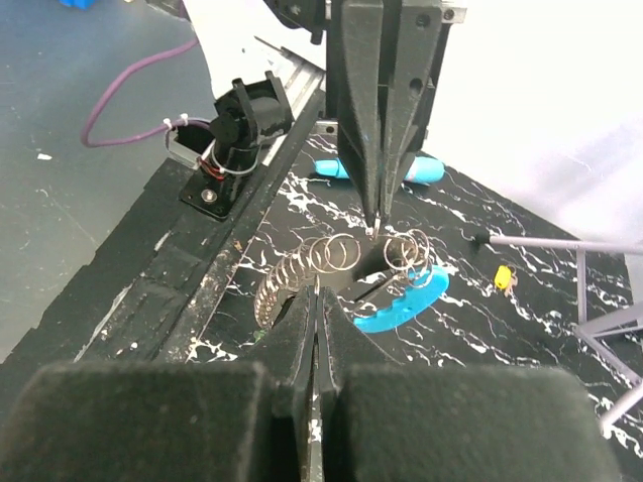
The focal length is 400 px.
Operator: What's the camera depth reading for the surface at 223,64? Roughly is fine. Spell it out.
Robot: four hundred fifty-two millimetres
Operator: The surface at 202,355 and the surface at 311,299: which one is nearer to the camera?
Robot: the surface at 311,299
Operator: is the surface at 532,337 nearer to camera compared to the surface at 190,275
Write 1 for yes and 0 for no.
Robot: 0
